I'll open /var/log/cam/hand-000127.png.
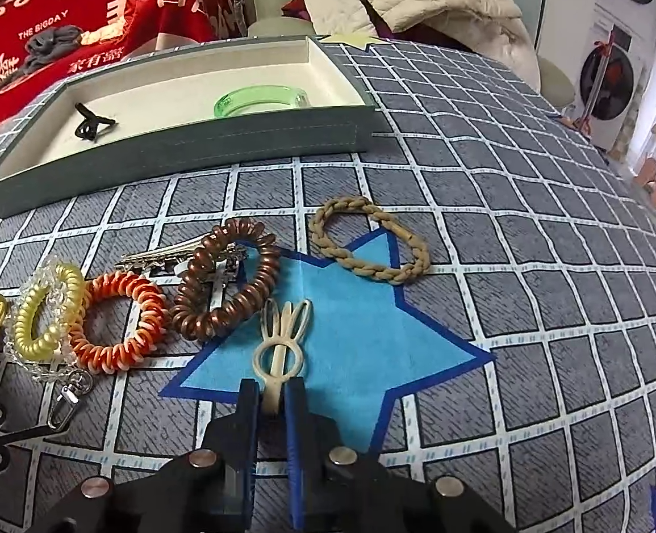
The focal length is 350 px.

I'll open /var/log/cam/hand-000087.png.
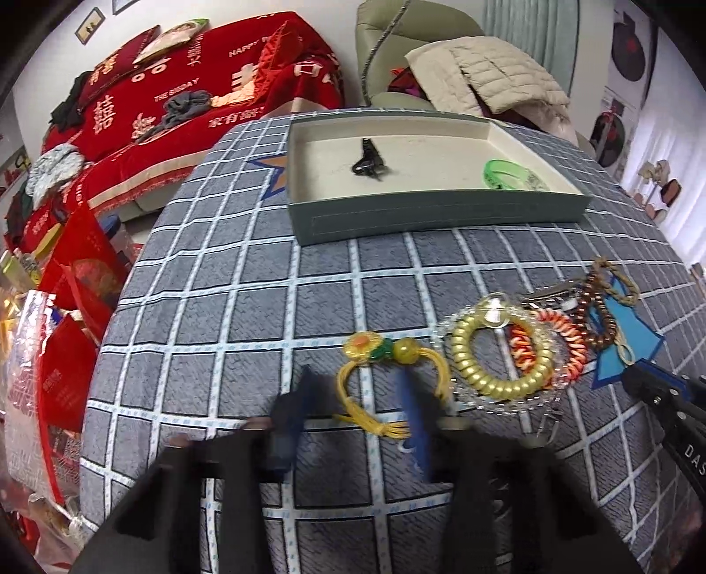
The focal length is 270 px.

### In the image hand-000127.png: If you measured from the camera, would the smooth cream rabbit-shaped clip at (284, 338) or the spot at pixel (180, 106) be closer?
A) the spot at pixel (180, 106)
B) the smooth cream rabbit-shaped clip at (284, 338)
B

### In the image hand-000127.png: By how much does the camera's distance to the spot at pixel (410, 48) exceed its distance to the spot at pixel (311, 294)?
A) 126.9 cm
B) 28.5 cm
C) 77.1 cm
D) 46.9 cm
B

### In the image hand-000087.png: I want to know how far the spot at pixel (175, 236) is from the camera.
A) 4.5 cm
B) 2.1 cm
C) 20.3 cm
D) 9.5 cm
C

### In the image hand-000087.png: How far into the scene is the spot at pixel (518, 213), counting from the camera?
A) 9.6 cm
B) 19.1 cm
B

